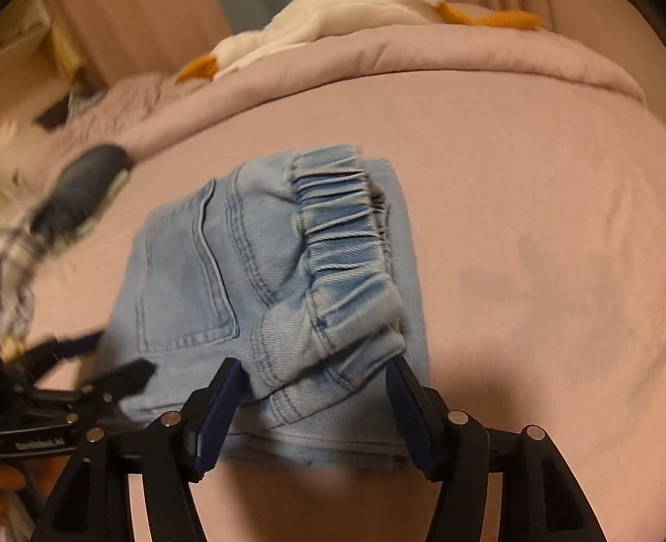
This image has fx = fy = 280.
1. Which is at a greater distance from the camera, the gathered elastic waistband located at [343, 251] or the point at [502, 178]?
the point at [502, 178]
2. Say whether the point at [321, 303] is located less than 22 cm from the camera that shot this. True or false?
true
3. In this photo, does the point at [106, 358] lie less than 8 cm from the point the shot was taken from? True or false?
false
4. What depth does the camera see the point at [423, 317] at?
12.9 cm
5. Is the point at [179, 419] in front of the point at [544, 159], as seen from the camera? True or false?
true
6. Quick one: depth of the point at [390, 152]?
22.7 cm
